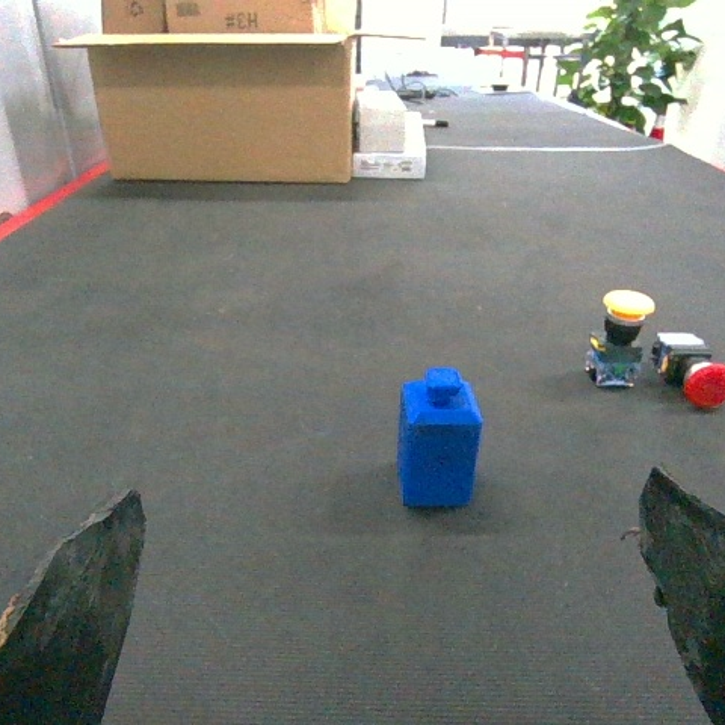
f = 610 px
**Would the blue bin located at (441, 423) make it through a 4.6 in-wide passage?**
Yes

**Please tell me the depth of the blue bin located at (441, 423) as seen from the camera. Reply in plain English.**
The blue bin located at (441, 423) lies at roughly 371 mm from the camera.

